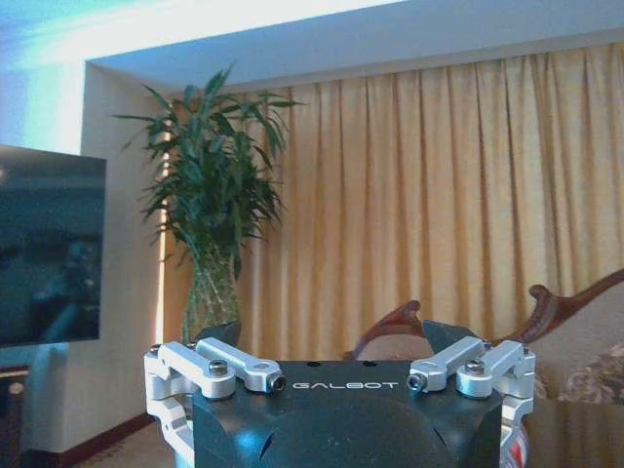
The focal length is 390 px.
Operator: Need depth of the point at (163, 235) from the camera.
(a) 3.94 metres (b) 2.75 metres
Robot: (b) 2.75 metres
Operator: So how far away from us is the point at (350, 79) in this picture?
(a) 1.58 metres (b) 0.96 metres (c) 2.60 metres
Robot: (c) 2.60 metres
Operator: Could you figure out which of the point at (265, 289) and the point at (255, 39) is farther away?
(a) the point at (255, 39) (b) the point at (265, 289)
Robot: (b) the point at (265, 289)
